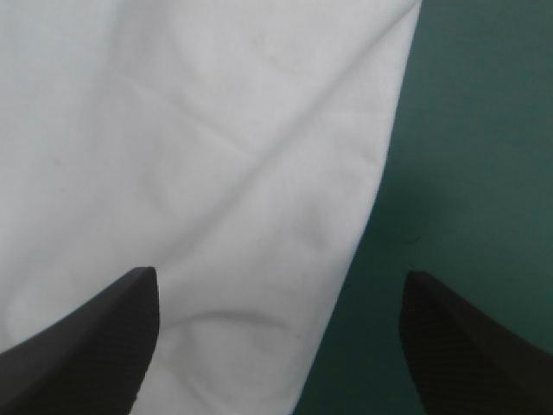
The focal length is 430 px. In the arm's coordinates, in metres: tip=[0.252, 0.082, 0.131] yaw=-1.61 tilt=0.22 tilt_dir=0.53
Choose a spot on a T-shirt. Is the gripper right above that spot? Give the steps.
T-shirt: at (190, 130)
Where the gripper would land: (293, 247)
Offset right in the picture: about -0.041 m
Offset up in the picture: about 0.045 m
Picture right, in the arm's axes = (cos(yaw), sin(yaw)) = (cos(-1.61), sin(-1.61)) = (-0.039, -0.999)
Picture up, in the arm's axes = (-sin(yaw), cos(yaw)) = (0.999, -0.039)
Move = offset right * picture right + offset up * picture up = -0.041 * (-0.039, -0.999) + 0.045 * (0.999, -0.039) = (0.047, 0.039) m
Goal = tip + move = (0.252, 0.082) + (0.047, 0.039) = (0.299, 0.121) m
Distance to move = sqrt(0.047^2 + 0.039^2) = 0.061 m
Lined up (within 0.02 m)? 0.061 >= 0.02, so no
